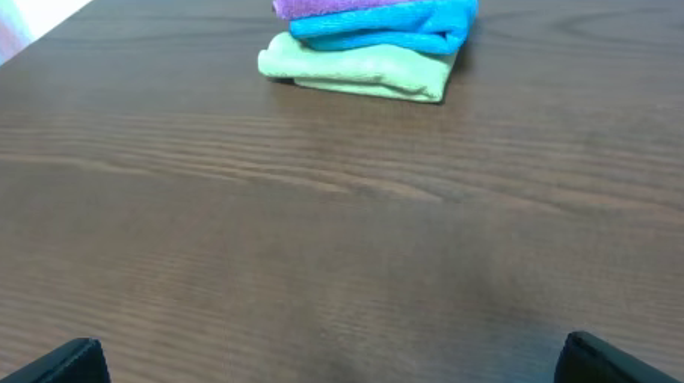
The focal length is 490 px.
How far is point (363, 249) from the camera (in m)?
0.30
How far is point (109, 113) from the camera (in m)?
0.45
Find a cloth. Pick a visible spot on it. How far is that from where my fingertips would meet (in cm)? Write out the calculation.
Where the fingertips would meet: pixel (317, 360), depth ≈ 9.5 cm
Cloth: pixel (381, 71), depth ≈ 38.4 cm
Ahead = object depth − fingertip depth = 38.4 − 9.5 = 28.9 cm
Right of the fingertips ≈ 4.7 cm
Down from the fingertips ≈ -12.4 cm
Straight-line distance = √(ahead² + right² + down²) = √(28.9² + 4.7² + (-12.4)²) = 31.8 cm
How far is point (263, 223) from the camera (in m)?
0.32
